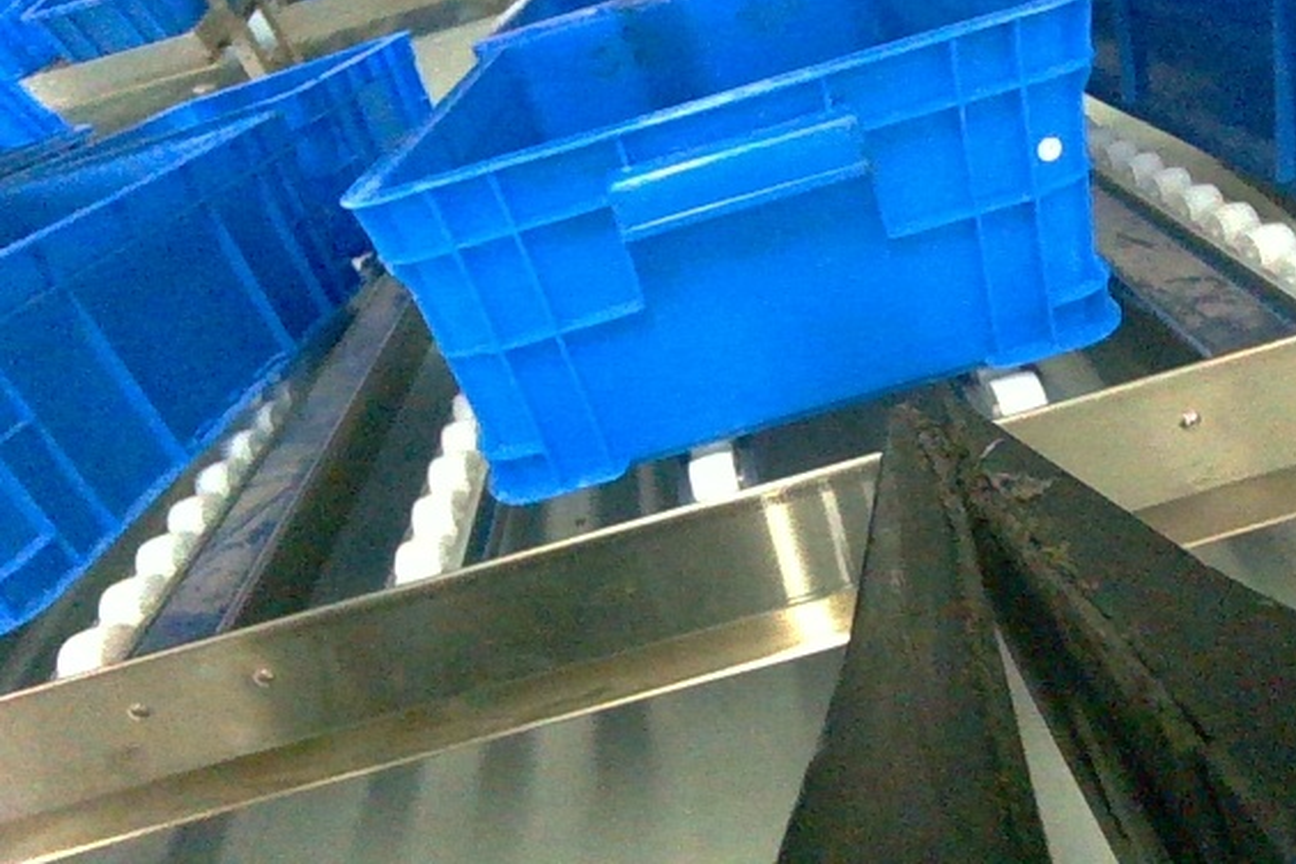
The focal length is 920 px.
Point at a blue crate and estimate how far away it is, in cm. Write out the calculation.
Pixel: (789, 203)
Edges: (417, 296), (1080, 107)
Size in pixels = sqrt((1080 - 417)^2 + (296 - 107)^2) = 689 px
True size ≈ 29.1 cm
Depth = focal length * true size / size in pixels = 920 * 29.1 / 689 = 38.9 cm
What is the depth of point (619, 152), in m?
0.359
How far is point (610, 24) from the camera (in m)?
0.753
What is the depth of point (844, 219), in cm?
39.1
